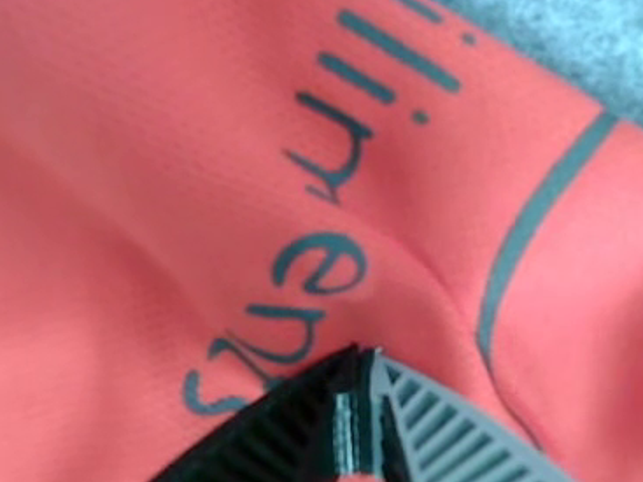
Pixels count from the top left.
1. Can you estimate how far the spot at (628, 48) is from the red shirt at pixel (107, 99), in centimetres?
7.6cm
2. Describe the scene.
A close-up shows coral-red fabric with dark teal lettering and a curved dark line printed on it. The tips of a gripper with ribbed fingers reach in from the bottom, and a blue-grey textured surface shows in the top right corner.
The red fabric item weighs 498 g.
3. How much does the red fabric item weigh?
The red fabric item weighs 498 g.
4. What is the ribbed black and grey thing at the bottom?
The gripper's fingers
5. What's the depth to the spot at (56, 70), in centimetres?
11.6cm
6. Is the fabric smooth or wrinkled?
The fabric is wrinkled, with soft folds running across it.
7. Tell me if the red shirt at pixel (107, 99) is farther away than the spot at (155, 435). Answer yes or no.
No
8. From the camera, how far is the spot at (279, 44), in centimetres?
11.7cm
